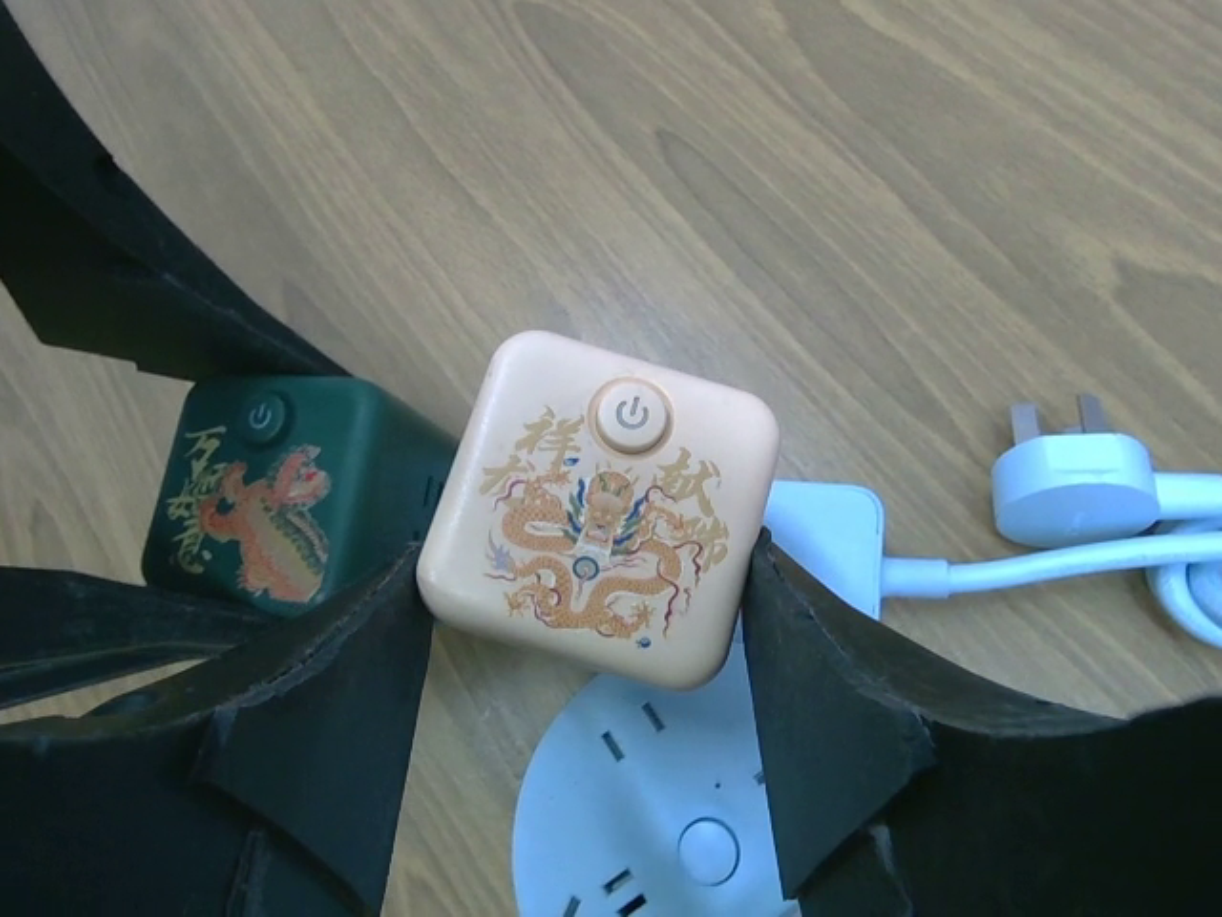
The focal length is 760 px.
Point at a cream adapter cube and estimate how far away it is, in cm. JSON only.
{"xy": [596, 530], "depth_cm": 13.1}
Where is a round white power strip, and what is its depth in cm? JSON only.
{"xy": [642, 803], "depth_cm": 18.7}
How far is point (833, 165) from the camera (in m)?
0.25
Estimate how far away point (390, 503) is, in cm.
18.2
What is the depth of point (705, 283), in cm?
25.4
